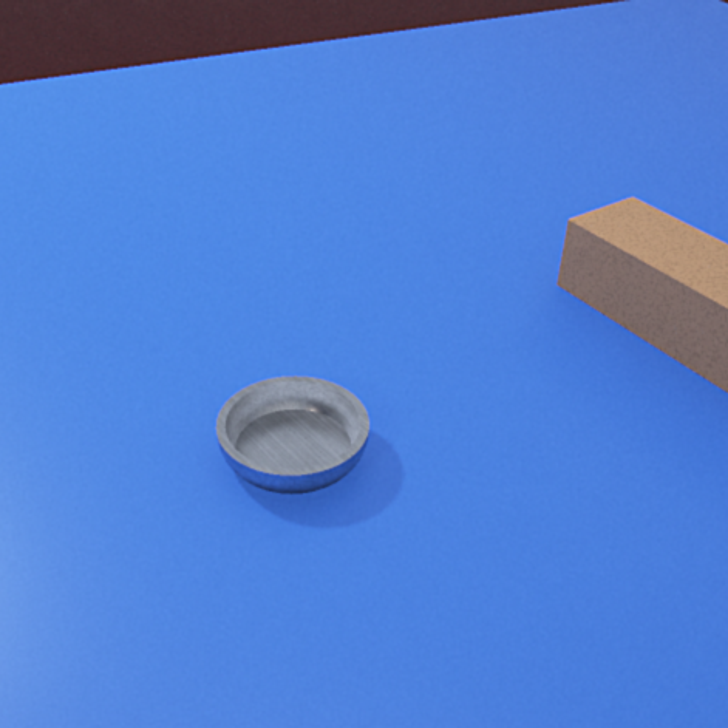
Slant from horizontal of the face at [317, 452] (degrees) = 0 deg
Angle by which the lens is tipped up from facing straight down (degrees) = 53 deg
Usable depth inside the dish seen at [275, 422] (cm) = 1.3 cm
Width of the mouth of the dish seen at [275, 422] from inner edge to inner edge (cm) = 5.7 cm
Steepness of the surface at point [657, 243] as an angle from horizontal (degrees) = 0 deg
